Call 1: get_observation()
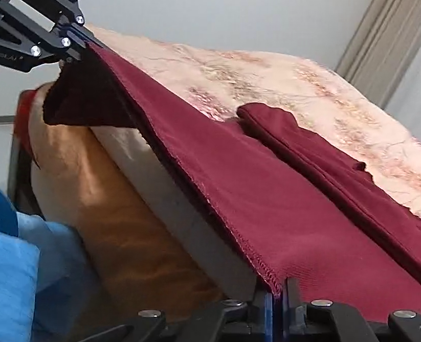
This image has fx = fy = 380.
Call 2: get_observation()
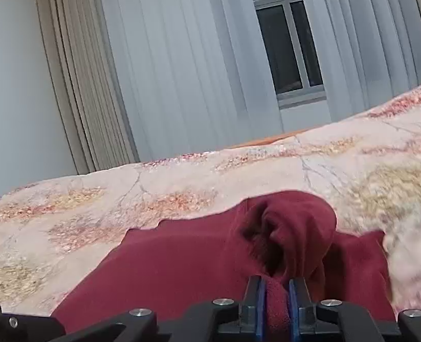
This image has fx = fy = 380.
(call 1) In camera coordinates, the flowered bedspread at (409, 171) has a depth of 0.778 m.
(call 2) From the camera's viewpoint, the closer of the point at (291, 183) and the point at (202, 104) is the point at (291, 183).
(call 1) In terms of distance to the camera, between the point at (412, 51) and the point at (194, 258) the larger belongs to the point at (412, 51).
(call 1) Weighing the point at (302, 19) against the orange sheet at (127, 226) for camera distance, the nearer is the orange sheet at (127, 226).
